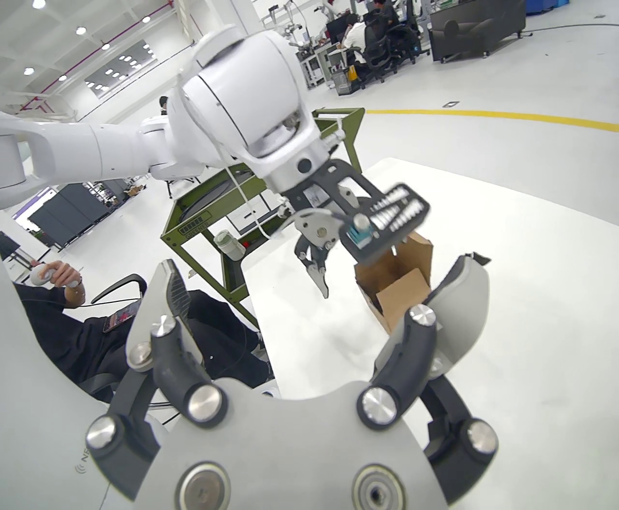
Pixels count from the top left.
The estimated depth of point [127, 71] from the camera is 5166 mm.
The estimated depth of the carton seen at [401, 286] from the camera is 319 mm.
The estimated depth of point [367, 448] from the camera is 52 mm.
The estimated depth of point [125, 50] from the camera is 4955 mm.
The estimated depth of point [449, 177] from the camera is 554 mm.
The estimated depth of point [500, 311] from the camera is 322 mm.
